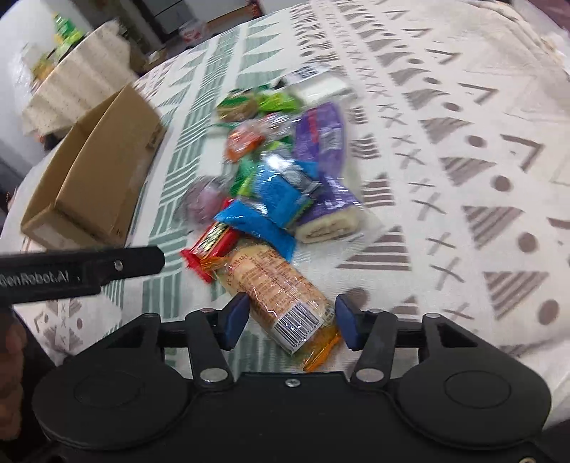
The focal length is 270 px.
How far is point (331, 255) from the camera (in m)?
0.172
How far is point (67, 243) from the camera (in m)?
0.220
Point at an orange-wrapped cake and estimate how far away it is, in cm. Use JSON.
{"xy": [273, 285], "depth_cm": 14.0}
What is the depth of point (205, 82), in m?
0.380
